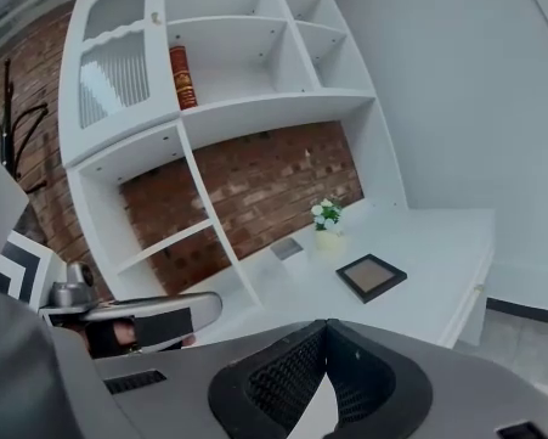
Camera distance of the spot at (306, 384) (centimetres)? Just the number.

7.3

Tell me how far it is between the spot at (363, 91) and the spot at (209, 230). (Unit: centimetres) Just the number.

79.1

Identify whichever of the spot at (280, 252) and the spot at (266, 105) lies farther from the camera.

spot at (280, 252)

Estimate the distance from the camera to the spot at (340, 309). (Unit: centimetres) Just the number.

32.5

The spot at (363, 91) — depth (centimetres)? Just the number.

57.5

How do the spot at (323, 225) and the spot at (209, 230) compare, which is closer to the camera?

spot at (323, 225)

